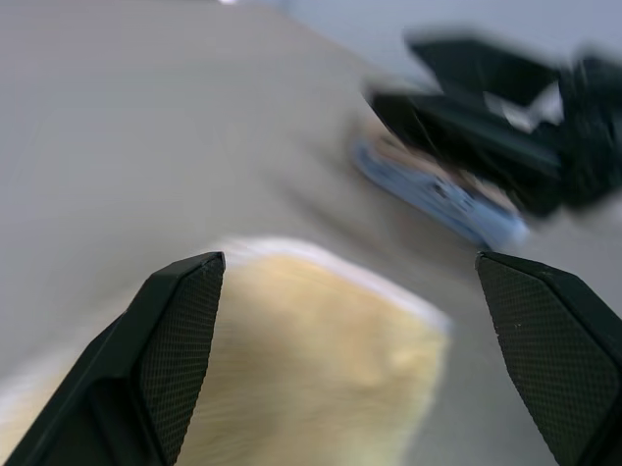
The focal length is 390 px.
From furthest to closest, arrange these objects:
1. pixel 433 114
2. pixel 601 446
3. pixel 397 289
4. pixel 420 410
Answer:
pixel 397 289, pixel 420 410, pixel 433 114, pixel 601 446

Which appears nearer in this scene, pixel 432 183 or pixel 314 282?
pixel 314 282

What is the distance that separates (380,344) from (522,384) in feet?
0.464

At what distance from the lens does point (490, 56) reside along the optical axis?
190 millimetres

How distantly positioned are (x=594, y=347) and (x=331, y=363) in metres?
0.151

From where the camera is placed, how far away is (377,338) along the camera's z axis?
224 millimetres

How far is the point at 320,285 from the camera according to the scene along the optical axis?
0.777 ft

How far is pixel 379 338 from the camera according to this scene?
0.225 metres

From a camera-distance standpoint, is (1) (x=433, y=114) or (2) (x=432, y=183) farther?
(2) (x=432, y=183)

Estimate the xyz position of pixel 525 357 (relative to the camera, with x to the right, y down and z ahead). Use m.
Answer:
(0.046, 0.027, 0.082)

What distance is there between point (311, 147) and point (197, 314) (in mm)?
294

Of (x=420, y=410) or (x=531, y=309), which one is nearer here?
(x=531, y=309)

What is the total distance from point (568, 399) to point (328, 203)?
24.2 centimetres

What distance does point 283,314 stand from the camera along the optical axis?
0.211 metres

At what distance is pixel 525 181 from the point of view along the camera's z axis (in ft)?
0.445

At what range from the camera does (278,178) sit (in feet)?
1.001

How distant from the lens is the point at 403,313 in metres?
0.246

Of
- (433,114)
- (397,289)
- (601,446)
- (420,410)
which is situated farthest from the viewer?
(397,289)

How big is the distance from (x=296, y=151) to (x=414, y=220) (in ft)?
0.392

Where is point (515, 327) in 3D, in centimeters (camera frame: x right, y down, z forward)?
(4.6, 2.1, 8.6)

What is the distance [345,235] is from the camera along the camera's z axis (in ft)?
0.916

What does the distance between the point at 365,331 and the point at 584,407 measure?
16.4cm

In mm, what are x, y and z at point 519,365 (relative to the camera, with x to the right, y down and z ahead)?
(46, 29, 84)
